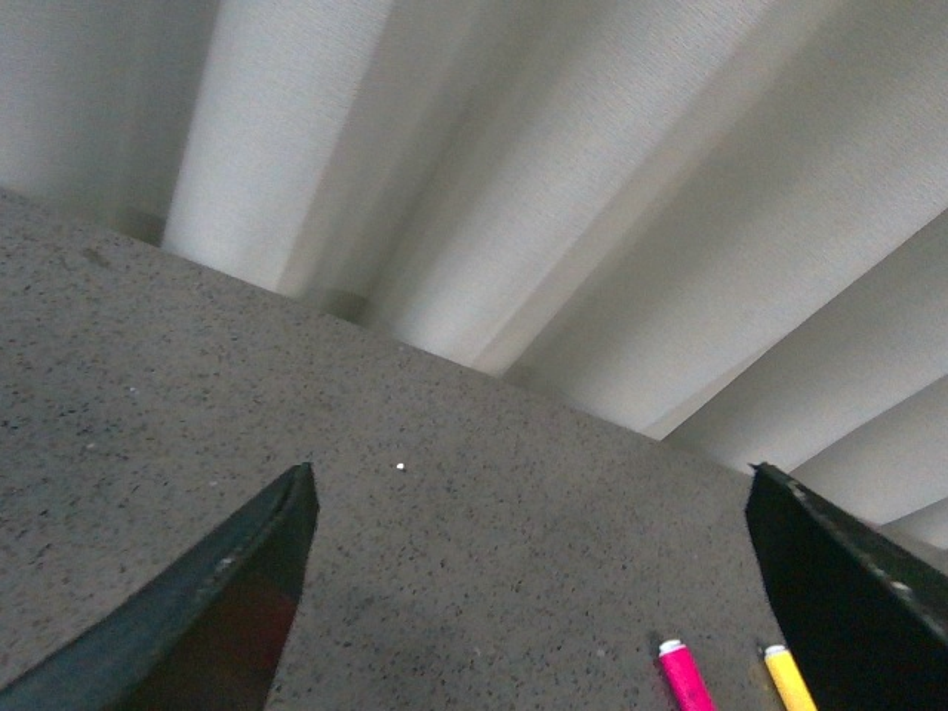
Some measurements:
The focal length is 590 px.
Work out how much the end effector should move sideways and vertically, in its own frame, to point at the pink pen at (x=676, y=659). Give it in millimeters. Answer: The gripper should go 100 mm right and 225 mm down.
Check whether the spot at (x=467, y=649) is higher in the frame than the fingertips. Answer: No.
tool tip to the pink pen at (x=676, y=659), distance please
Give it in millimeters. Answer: 272 mm away.
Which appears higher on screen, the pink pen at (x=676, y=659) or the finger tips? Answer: In the picture, the finger tips appear higher than the pink pen at (x=676, y=659).
